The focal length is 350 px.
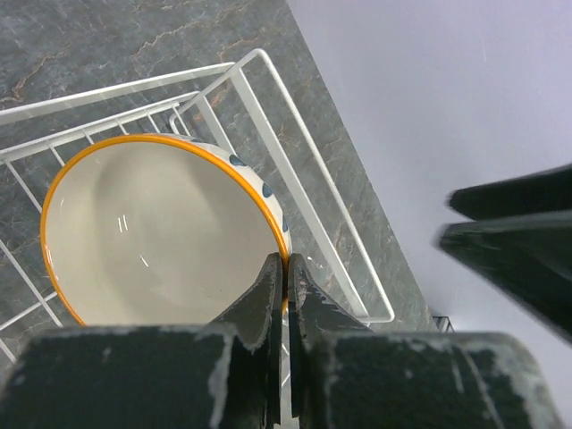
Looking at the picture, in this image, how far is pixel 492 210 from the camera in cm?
22.6

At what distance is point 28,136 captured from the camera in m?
0.257

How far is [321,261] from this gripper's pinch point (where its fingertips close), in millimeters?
329

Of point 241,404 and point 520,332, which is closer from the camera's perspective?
point 241,404

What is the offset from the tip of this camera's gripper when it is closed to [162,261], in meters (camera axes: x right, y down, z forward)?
(-0.063, 0.005, 0.026)

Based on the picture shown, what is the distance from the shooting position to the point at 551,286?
15.7 cm

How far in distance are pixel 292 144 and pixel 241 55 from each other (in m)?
0.132

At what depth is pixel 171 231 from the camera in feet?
0.557

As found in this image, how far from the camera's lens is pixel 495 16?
467 millimetres

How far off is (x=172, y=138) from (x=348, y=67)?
0.531m

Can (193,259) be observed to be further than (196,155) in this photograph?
Yes

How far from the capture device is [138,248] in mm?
173

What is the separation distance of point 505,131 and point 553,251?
0.443 m

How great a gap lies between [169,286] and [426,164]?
53.0 centimetres

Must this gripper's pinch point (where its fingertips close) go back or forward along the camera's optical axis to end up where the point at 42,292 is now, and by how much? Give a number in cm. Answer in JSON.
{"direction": "forward", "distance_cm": 9.3}

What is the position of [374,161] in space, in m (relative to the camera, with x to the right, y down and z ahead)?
(0.153, -0.096, 0.640)

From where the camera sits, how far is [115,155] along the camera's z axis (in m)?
0.143

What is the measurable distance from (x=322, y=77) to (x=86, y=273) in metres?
0.526

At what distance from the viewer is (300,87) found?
532mm

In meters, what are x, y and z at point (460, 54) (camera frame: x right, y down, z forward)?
(0.248, -0.233, 0.505)

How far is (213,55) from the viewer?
0.415 metres

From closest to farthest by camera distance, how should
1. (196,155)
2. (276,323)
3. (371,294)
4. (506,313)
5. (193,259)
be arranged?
(276,323)
(196,155)
(193,259)
(371,294)
(506,313)

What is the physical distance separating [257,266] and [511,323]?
0.678m

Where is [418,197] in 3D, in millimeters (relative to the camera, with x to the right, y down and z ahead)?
(230, -29, 631)

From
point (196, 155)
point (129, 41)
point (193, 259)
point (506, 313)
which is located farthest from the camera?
point (506, 313)

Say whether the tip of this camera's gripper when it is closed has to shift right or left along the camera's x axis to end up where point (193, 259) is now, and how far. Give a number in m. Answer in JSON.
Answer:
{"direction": "left", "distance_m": 0.046}
